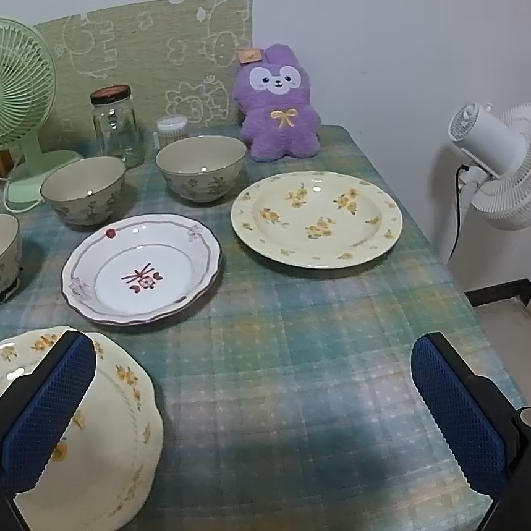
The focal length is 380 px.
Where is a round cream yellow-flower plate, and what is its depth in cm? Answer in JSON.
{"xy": [305, 219], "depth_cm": 49.0}
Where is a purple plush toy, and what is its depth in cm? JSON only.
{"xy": [280, 124], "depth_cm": 61.4}
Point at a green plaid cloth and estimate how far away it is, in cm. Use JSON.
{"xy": [308, 459], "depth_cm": 24.6}
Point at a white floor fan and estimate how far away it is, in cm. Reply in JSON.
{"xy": [521, 152], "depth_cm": 61.5}
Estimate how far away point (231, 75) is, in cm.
70.1
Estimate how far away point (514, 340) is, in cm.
108.9
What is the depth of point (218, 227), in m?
0.493
